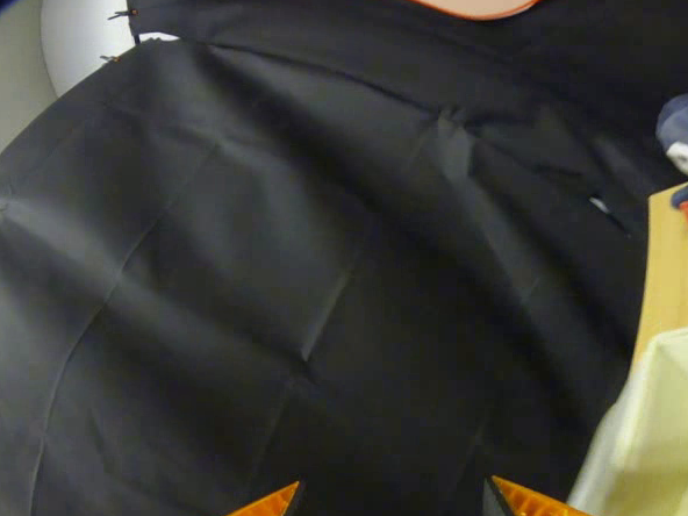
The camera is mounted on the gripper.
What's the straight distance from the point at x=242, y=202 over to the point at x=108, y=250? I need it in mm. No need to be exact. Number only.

300

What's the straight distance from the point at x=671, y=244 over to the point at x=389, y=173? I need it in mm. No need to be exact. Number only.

568

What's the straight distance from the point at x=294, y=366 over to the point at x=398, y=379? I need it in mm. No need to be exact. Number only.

192

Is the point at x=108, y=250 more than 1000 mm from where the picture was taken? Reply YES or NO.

NO.

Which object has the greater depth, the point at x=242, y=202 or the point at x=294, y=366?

point at x=242, y=202

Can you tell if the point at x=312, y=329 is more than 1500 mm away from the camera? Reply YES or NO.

NO.

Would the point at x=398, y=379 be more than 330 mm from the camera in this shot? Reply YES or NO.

YES.

